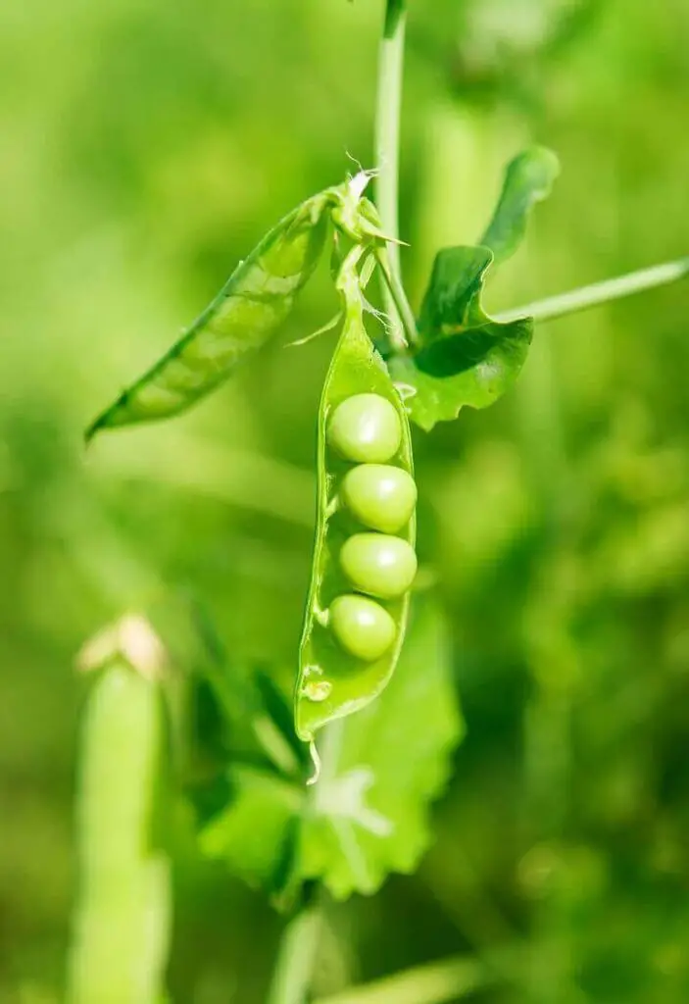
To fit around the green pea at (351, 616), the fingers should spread 1.2 centimeters.
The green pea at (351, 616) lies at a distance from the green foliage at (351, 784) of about 7.8 centimeters.
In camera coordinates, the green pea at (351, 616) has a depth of 23.9 centimeters.
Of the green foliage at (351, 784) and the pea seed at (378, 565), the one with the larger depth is the green foliage.
